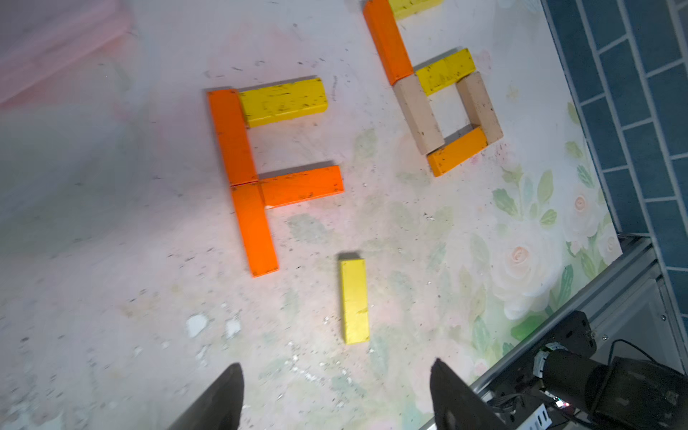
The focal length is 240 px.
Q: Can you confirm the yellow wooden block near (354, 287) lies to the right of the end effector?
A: Yes
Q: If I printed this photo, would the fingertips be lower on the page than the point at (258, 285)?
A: Yes
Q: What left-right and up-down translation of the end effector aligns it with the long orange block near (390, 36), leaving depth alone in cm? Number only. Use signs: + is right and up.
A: 6.5, 15.0
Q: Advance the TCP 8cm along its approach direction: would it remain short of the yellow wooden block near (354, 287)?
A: Yes
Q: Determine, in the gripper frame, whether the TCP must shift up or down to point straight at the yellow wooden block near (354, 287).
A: down
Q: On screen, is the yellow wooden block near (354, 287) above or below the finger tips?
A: Above
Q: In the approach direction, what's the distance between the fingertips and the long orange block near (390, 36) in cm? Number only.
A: 28.8
